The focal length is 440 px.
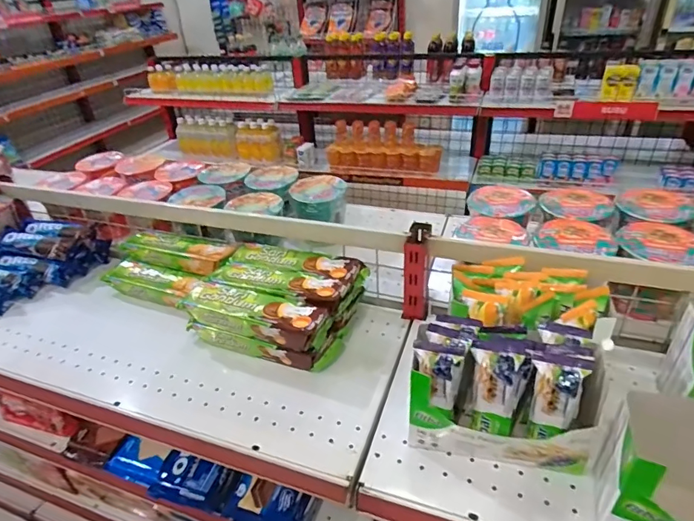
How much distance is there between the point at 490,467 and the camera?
0.471 meters

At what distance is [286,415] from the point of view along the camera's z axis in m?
0.544

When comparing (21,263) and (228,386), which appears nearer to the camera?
(228,386)

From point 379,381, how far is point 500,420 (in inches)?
6.95

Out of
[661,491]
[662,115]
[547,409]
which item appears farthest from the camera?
[662,115]

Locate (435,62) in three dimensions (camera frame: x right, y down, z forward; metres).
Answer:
(0.383, -0.863, 1.912)

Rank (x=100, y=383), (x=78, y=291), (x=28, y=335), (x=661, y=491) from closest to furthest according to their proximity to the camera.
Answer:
(x=661, y=491) < (x=100, y=383) < (x=28, y=335) < (x=78, y=291)

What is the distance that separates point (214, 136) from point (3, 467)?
1567 mm

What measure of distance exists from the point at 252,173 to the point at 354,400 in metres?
0.535

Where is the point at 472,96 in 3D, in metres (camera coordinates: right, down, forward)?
(0.481, -0.628, 1.684)

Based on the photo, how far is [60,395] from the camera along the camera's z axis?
0.621 meters

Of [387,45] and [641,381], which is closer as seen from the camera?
[641,381]

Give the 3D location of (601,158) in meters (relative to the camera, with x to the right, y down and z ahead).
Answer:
(0.940, -0.377, 1.626)

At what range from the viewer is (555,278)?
54.7cm

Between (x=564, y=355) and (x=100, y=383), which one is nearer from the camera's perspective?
(x=564, y=355)

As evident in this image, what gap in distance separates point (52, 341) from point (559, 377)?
70.6 cm

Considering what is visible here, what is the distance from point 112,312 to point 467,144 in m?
1.722

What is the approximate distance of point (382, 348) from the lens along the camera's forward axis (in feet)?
2.091

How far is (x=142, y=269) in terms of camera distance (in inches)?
30.45

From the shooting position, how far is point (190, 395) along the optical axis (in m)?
0.584

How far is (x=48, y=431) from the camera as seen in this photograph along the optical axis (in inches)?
30.23

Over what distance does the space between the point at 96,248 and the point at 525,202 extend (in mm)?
801

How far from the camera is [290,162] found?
217.9cm
